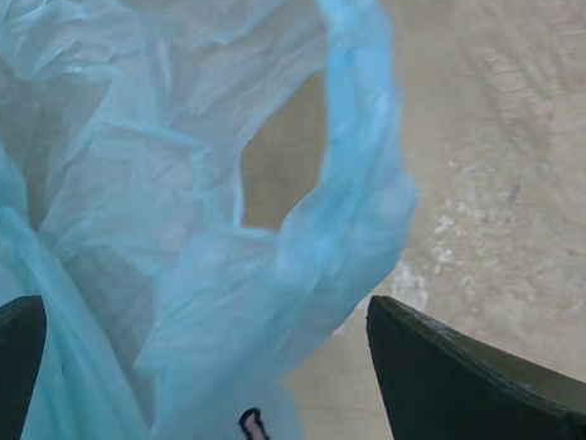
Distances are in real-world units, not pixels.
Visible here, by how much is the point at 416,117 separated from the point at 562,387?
0.185 meters

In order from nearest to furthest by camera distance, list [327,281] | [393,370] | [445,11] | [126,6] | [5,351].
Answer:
[5,351]
[393,370]
[327,281]
[126,6]
[445,11]

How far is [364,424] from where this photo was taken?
28.8cm

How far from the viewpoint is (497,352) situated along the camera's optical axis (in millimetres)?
106

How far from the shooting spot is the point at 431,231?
0.269m

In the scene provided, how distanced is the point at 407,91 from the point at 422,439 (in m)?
0.177

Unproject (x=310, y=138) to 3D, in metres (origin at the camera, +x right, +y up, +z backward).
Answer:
(0.007, 0.039, -0.261)

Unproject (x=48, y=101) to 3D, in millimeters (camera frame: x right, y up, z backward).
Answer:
(-91, 44, -193)

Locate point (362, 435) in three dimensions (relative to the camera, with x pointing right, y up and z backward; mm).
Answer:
(34, -110, -289)

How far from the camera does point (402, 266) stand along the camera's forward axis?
0.272 m

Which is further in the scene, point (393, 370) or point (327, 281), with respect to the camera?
point (327, 281)

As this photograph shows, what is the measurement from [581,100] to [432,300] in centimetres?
11.0

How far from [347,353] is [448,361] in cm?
18.2

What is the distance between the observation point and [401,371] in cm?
12.7

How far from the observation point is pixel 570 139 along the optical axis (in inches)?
10.32

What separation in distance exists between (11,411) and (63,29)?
13.7cm

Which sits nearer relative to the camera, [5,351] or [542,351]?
[5,351]

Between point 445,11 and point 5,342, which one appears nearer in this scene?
point 5,342

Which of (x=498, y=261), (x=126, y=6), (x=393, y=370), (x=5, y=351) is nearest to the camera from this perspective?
(x=5, y=351)

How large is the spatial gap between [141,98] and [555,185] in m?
0.189

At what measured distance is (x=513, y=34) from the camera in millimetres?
254

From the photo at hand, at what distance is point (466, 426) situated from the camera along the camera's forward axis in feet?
0.318

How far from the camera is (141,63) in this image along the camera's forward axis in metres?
0.193
